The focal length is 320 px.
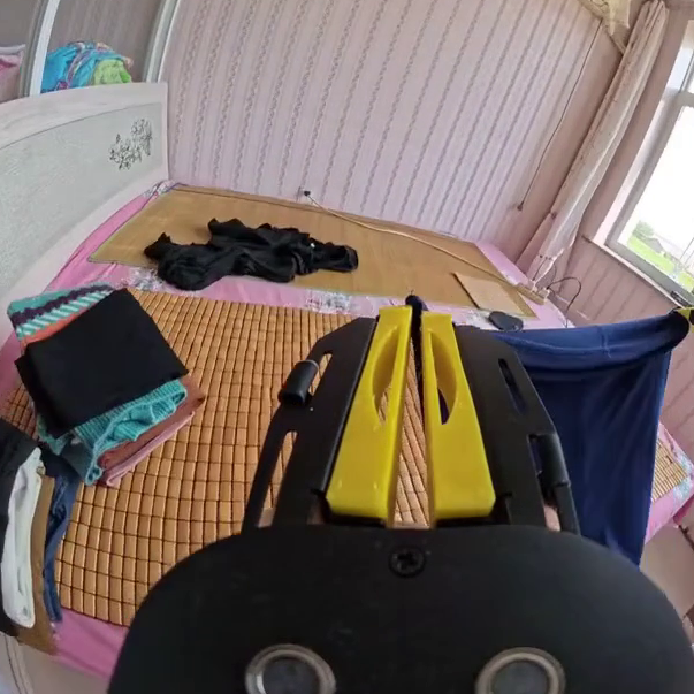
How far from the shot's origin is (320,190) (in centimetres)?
201.1

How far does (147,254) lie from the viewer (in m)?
1.263

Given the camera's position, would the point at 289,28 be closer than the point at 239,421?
No

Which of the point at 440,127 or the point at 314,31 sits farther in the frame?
the point at 440,127

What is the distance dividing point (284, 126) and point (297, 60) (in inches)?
16.00

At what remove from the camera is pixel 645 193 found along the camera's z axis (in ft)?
5.487

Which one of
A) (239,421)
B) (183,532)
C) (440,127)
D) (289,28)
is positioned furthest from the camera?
(440,127)

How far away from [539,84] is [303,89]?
1.588 m

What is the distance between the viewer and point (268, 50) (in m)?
1.353

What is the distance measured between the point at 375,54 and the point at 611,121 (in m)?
1.785

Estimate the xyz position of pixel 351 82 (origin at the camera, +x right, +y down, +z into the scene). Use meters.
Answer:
(-0.051, -1.528, 1.521)

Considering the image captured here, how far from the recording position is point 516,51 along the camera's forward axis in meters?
1.318

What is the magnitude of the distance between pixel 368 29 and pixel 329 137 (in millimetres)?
711

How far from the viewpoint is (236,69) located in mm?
1417

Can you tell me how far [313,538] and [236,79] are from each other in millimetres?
2202

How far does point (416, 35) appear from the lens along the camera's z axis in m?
1.310

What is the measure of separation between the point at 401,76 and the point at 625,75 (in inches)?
67.86

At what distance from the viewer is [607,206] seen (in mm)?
1894

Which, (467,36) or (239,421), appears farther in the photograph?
(467,36)

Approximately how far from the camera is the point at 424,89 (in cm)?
155.4

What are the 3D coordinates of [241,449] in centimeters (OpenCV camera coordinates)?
(-24.4, 23.1, 71.8)

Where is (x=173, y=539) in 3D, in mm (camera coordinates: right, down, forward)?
(-344, 363, 531)

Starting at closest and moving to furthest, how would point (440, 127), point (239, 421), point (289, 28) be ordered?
point (239, 421)
point (289, 28)
point (440, 127)
